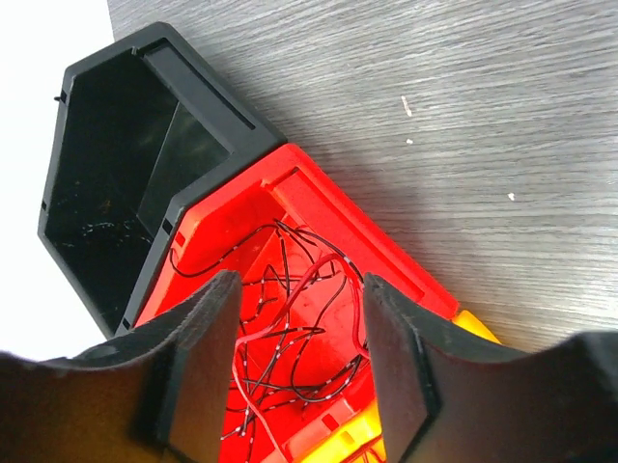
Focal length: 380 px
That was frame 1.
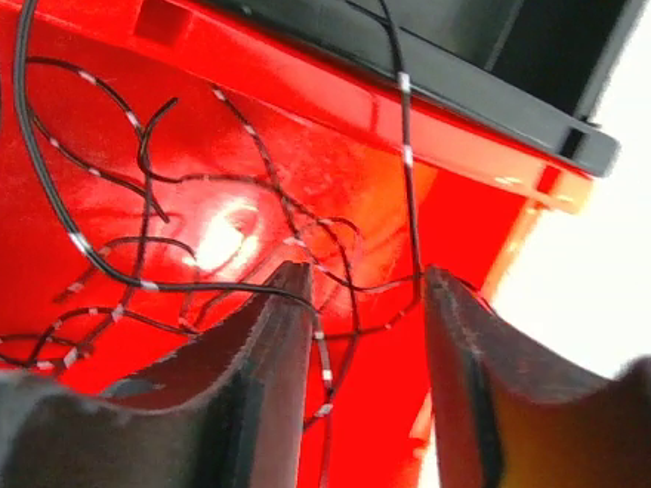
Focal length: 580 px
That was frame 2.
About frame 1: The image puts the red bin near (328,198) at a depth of 7.5 in.
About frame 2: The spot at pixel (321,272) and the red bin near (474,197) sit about 2.4 in from each other.
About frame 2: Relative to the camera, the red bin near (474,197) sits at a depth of 7.7 in.
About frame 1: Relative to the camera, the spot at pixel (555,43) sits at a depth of 6.0 in.
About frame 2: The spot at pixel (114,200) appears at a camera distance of 6.8 in.
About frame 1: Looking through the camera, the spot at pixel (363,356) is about 9.0 in away.
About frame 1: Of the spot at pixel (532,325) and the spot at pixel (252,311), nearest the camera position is the spot at pixel (532,325).
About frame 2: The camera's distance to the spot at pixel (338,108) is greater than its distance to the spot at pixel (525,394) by 1.5 in.
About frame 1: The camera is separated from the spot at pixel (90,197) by 11.3 in.
